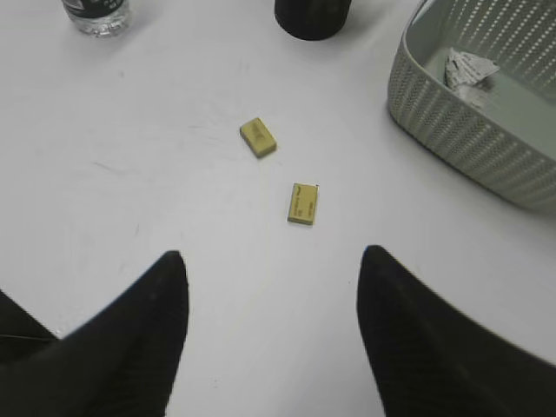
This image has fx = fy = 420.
### Find the distance between the basket at (502, 145) and the camera. Use meters. Return JSON.
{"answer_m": 0.314}

### Before I do anything, I need to know how wide the yellow eraser at (255, 134) is. Use meters. Return JSON.
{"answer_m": 0.021}

### Checking: how far is the yellow eraser at (255, 134) from my camera right now in meters? Return JSON.
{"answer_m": 0.374}

### Estimate the physical length of the yellow eraser at (255, 134) from the picture. Use meters. Return JSON.
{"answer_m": 0.033}

